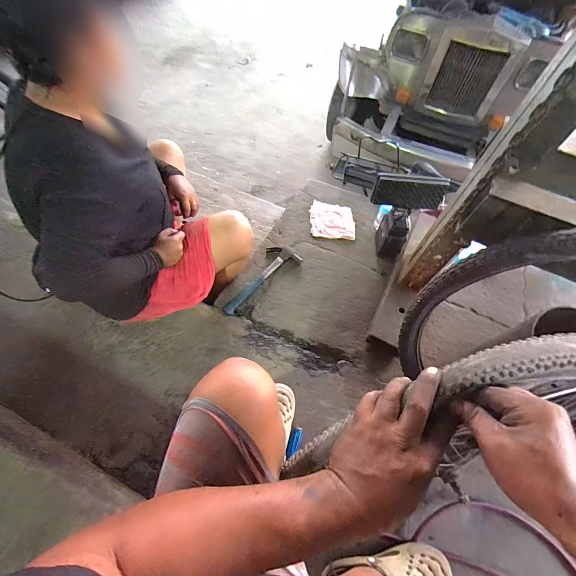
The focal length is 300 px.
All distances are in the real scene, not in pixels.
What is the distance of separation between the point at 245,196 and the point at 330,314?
52.16 inches

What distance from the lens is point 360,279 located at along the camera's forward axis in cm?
110.0

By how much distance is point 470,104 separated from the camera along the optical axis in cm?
193.8

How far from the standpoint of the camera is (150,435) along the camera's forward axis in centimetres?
83.5

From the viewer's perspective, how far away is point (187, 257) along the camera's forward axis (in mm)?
850

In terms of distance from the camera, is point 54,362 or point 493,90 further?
point 493,90

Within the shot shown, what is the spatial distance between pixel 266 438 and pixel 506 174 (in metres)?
0.63

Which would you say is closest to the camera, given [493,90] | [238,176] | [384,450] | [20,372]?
[384,450]

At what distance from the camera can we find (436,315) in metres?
1.04

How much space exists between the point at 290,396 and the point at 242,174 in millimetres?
2086

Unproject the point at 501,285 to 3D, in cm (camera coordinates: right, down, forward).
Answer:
(77.6, -1.1, 108.3)

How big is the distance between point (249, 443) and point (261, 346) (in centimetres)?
58.5

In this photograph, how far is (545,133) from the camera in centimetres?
50.1

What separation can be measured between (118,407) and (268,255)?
66.7cm

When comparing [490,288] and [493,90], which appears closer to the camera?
[490,288]

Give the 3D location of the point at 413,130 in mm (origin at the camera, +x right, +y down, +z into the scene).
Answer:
(930, -1167, 2208)

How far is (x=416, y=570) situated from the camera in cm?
65.6

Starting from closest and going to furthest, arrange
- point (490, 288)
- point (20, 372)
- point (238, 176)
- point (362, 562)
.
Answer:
point (362, 562) → point (20, 372) → point (490, 288) → point (238, 176)

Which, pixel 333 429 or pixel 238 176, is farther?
pixel 238 176

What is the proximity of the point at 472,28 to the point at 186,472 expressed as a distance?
8.026ft

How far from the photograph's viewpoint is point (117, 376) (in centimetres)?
90.5

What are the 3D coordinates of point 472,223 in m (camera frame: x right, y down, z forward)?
(0.395, -0.139, 0.641)

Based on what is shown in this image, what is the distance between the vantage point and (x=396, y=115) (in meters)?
2.16
